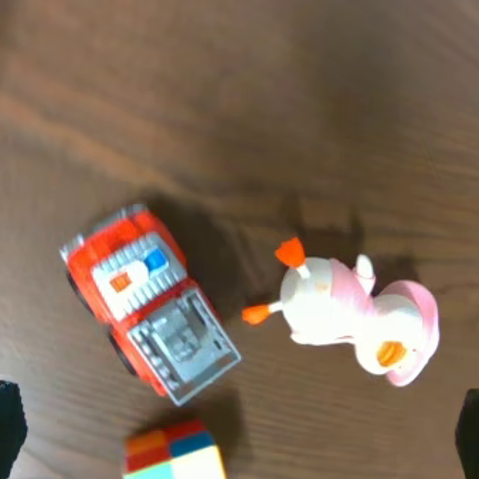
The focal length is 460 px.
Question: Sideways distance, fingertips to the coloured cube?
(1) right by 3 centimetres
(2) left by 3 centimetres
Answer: 2

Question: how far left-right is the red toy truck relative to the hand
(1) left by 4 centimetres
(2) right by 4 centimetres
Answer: 1

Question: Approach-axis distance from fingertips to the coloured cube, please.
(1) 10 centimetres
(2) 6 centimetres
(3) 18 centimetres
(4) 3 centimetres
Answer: 1

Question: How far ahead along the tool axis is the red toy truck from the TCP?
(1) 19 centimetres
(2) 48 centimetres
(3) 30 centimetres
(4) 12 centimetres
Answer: 4

